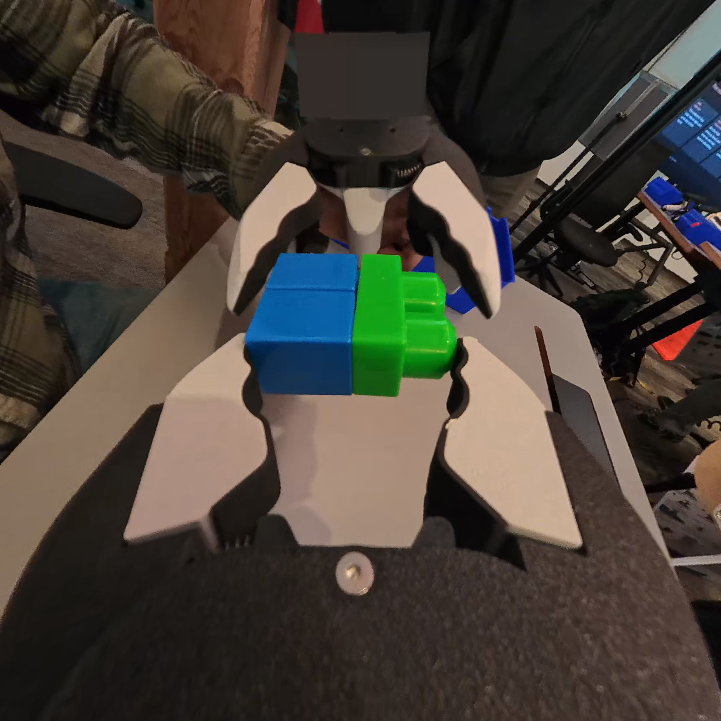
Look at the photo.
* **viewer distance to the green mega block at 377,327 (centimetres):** 11.3
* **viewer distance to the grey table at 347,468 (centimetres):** 32.0
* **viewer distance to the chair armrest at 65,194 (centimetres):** 39.5
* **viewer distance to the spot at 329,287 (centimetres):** 12.9
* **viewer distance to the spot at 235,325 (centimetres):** 34.8
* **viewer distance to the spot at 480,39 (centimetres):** 47.5
